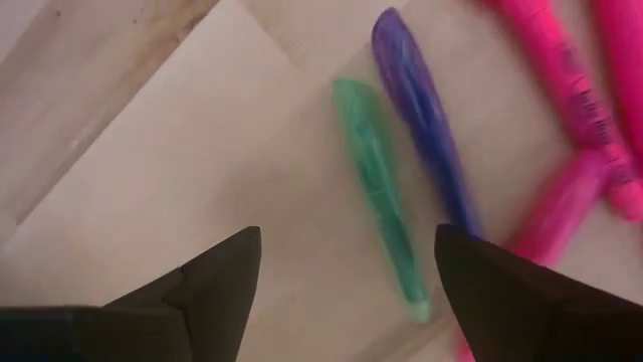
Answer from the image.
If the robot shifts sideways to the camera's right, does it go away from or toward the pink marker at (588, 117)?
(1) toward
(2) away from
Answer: (1) toward
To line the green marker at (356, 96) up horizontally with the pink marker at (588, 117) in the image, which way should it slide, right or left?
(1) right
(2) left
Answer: (1) right
